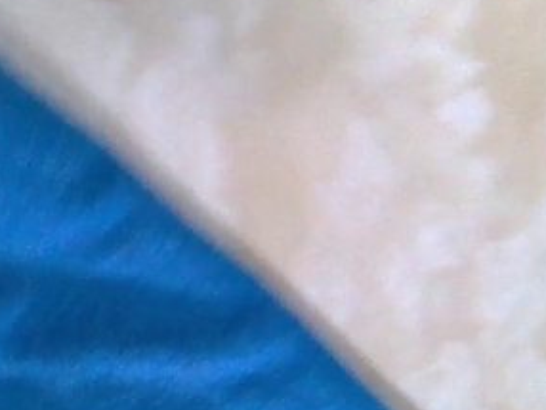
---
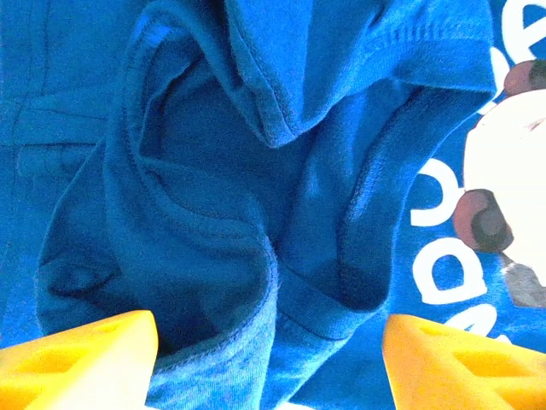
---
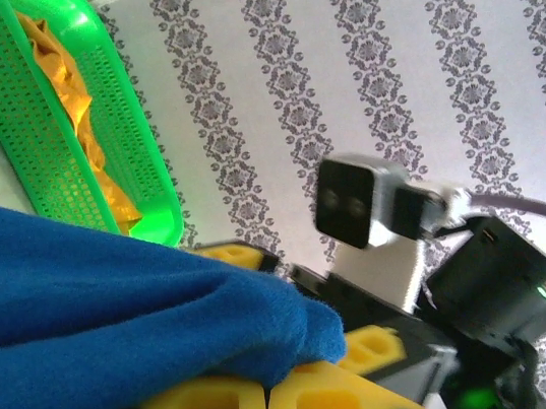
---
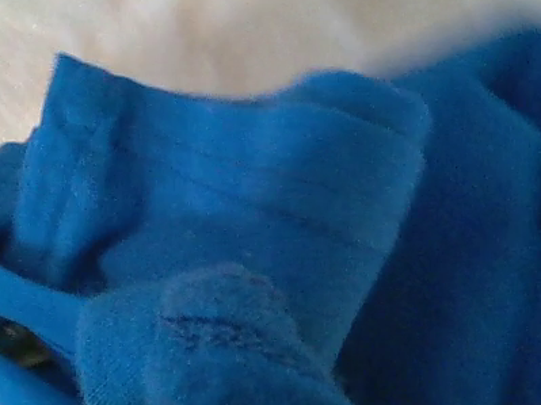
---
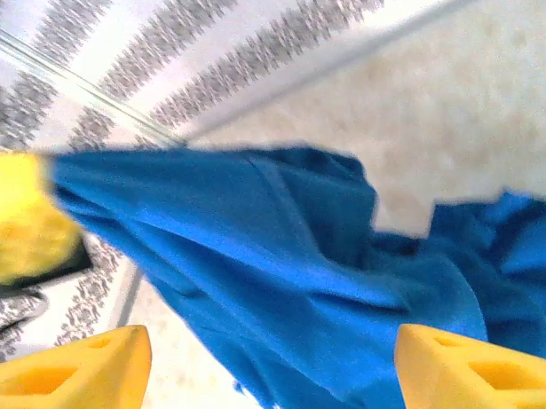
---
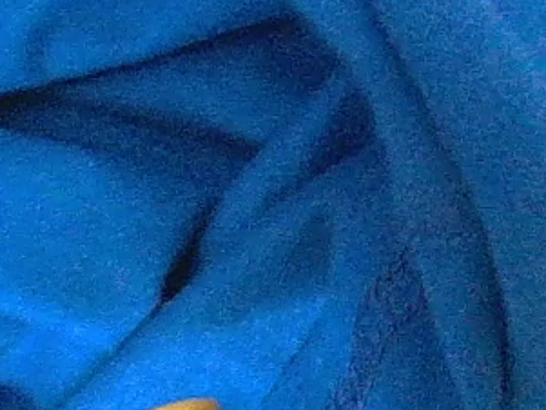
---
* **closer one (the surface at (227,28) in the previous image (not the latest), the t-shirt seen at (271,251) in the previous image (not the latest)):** the t-shirt seen at (271,251) in the previous image (not the latest)
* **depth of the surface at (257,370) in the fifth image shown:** 0.212 m
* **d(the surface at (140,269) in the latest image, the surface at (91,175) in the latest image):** 0.017 m
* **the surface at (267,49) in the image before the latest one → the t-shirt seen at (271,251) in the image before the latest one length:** 0.569 m
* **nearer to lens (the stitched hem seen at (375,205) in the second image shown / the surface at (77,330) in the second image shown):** the surface at (77,330) in the second image shown
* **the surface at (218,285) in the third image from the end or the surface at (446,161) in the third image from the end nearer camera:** the surface at (218,285) in the third image from the end
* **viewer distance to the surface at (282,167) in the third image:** 0.675 m
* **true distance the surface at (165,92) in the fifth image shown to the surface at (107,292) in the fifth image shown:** 0.480 m
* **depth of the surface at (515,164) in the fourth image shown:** 0.148 m
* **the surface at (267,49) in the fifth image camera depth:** 0.619 m
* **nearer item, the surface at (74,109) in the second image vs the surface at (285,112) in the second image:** the surface at (285,112) in the second image
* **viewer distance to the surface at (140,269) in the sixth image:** 0.117 m
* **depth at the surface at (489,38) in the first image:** 0.204 m
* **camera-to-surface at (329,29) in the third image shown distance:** 0.641 m
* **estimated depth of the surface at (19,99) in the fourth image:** 0.529 m
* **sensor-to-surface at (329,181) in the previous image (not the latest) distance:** 0.197 m
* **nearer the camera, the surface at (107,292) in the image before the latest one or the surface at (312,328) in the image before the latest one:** the surface at (312,328) in the image before the latest one
